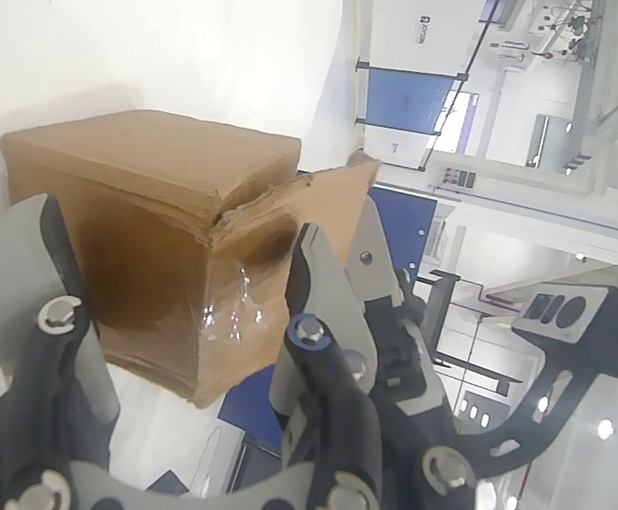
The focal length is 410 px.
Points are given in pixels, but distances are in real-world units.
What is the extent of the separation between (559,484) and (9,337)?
24.860 ft

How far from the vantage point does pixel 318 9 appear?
44.7cm

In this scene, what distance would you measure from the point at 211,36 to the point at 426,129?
553.0 centimetres

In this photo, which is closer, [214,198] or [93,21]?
[214,198]

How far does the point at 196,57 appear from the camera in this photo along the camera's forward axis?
0.737ft

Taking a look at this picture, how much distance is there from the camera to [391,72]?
451.2 centimetres

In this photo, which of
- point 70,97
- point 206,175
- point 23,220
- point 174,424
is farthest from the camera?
point 174,424

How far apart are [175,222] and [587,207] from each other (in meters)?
6.481

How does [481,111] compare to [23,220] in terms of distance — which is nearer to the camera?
[23,220]

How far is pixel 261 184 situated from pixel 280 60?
297 mm

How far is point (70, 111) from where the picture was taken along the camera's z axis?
0.138 m

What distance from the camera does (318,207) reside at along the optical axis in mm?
142

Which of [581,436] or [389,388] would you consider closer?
[389,388]

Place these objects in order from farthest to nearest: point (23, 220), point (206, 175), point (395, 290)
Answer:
point (395, 290), point (206, 175), point (23, 220)

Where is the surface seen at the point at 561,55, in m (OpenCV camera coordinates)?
(3.442, -2.753, 6.326)

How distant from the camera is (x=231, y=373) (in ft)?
0.441

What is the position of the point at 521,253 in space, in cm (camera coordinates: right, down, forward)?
(315.7, -3.8, 712.5)

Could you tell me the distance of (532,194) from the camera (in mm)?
5832

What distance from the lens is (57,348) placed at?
2.85 inches

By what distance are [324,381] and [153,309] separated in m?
0.057

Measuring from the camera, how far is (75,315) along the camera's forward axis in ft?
0.258

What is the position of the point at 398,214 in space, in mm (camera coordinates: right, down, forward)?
(123, -58, 630)

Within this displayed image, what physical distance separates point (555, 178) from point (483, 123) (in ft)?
4.446
